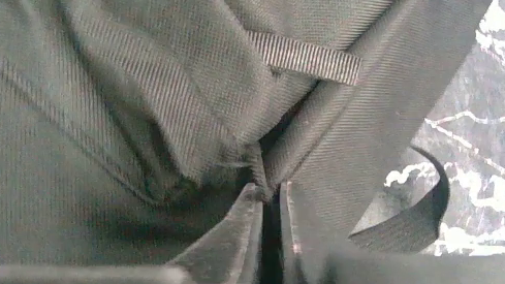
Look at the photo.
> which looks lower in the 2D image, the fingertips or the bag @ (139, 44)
the fingertips
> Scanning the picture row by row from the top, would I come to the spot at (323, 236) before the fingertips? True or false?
false
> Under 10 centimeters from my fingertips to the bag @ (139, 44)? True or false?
true
